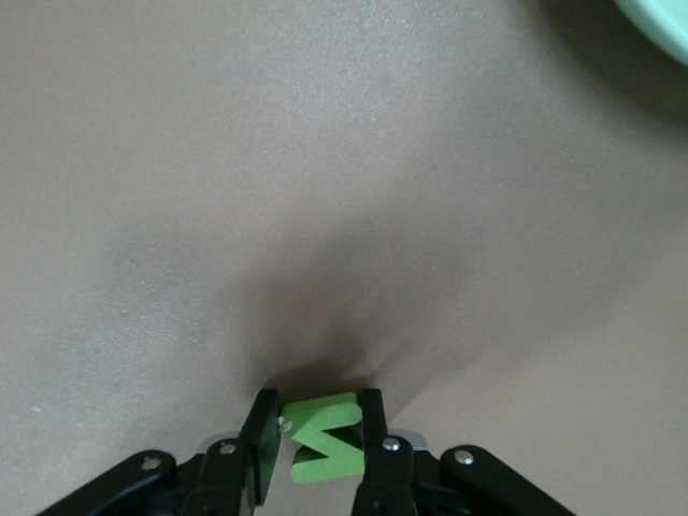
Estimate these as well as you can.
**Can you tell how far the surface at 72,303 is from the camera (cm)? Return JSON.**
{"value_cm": 14.7}

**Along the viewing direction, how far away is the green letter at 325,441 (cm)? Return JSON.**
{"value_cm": 15.2}

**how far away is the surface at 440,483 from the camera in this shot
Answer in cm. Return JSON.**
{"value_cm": 10.6}

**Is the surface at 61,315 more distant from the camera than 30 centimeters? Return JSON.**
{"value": false}

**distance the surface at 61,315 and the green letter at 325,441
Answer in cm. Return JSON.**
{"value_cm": 10.5}

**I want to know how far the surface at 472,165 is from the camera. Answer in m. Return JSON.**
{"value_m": 0.145}

